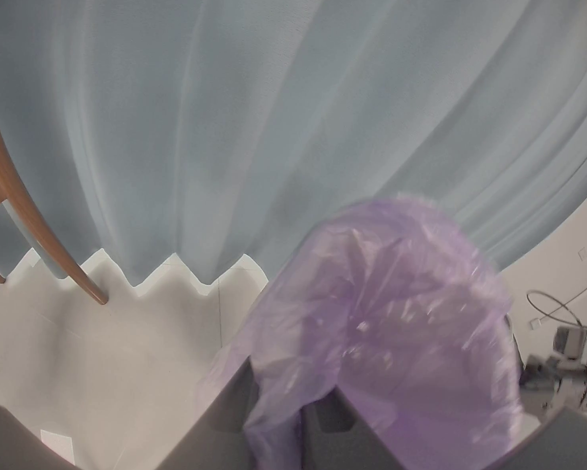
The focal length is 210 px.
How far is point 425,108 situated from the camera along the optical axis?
0.228 meters

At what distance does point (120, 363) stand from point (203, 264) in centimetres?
30.4

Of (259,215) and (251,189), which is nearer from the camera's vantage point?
(251,189)

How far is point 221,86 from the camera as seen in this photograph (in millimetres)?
195

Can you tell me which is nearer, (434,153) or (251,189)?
(251,189)

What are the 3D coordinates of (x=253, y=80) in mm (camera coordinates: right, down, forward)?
(-36, -153, 174)

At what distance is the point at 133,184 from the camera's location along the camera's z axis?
0.807 feet

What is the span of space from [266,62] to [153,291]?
21.01 inches

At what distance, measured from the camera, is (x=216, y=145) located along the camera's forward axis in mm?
241

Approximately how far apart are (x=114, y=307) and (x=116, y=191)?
0.334 metres

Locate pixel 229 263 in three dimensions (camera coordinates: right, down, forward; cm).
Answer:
(-16.3, 7.3, 50.7)

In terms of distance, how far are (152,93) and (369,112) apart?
0.971 ft

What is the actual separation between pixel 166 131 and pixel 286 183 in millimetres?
241

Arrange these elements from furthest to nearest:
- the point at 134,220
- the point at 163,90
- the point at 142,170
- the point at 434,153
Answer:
the point at 434,153 → the point at 134,220 → the point at 142,170 → the point at 163,90

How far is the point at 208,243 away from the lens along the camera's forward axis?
372 mm

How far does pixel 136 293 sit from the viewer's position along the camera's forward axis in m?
0.418

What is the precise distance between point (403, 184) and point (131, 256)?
1.963 feet

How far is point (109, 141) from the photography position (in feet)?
0.564

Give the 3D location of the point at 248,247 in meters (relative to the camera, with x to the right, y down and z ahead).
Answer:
(-0.127, 0.035, 0.571)

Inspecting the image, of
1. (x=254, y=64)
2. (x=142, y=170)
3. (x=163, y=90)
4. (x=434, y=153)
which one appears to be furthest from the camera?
(x=434, y=153)

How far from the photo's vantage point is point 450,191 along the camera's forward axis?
1.243 feet

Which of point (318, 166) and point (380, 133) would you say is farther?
point (318, 166)

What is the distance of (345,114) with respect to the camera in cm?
30.0
